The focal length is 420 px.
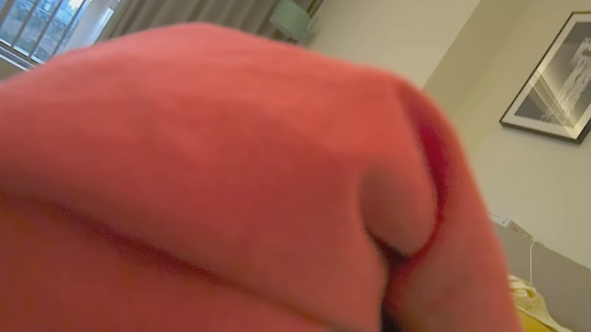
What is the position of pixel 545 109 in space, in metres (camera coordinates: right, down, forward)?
(1.091, -0.249, 1.805)

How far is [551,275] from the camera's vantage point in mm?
1155

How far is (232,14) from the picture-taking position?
3.544m

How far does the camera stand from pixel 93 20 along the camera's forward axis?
126.92 inches

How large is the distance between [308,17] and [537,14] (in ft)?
6.328

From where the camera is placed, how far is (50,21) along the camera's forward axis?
3140 mm

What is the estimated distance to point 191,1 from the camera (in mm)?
3382

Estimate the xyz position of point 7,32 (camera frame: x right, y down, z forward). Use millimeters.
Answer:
(-1988, -924, 3050)

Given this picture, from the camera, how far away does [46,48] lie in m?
3.165

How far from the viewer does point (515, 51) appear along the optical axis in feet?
6.991

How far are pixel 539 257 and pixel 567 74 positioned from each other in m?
1.021

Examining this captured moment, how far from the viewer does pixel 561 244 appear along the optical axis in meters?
1.472

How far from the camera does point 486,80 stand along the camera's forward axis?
7.199 ft

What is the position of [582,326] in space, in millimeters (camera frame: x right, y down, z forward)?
(739, 414, 1029)
